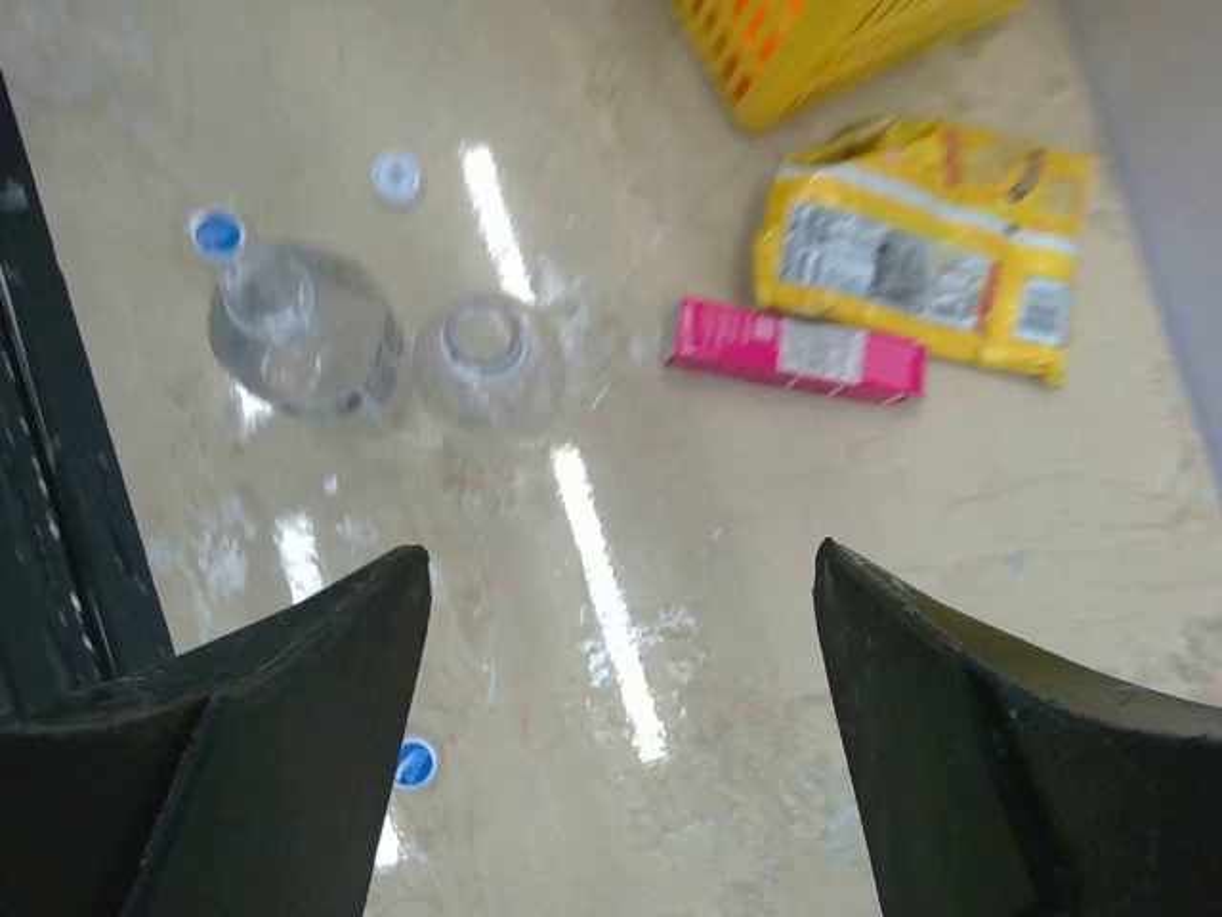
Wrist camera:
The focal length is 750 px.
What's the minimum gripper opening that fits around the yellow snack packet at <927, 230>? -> About 14.2 cm, judging by the image.
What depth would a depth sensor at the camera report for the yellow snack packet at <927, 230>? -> 48.9 cm from the camera.
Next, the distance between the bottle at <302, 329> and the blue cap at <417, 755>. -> I get 27.4 cm.
